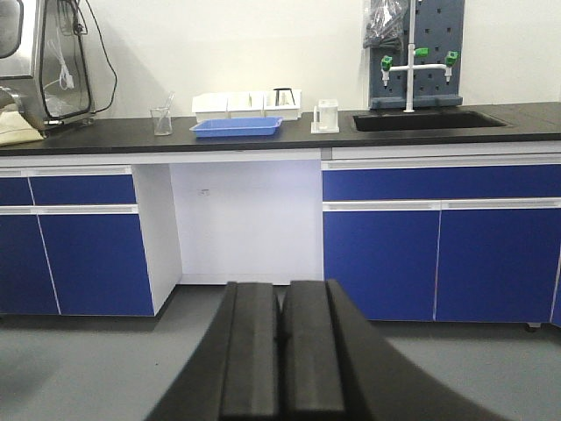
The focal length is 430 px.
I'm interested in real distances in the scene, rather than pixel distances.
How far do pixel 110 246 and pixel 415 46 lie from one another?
4.988 ft

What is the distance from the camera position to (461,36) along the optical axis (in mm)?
1881

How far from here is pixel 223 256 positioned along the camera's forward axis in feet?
6.504

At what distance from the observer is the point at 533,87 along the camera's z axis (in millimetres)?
1947

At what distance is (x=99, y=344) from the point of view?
1.689 m

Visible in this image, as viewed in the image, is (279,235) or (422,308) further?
(279,235)

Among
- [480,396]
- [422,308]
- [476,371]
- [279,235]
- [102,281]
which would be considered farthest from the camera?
[279,235]

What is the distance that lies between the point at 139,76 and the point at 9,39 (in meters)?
0.619

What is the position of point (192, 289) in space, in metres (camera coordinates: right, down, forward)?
(-0.409, 0.425, 2.037)

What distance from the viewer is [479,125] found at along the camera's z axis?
1714mm

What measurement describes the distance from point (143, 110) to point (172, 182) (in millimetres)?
533

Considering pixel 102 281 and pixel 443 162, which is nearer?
pixel 443 162

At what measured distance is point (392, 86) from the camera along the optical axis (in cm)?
198.0

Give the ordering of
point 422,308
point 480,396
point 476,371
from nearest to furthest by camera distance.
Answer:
point 480,396, point 476,371, point 422,308

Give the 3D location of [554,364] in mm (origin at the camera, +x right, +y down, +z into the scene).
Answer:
(895, 538, 1425)

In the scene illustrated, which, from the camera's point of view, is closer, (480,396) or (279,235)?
(480,396)

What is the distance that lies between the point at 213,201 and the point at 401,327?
0.929 m

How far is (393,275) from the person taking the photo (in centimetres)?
153.2

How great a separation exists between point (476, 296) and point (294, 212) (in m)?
0.769

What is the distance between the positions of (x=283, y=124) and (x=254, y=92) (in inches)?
13.56

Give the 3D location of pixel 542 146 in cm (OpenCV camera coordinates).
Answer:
(80.2, -16.4, 133.7)

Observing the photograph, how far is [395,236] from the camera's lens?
1485 millimetres

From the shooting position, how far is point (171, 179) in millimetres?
1885
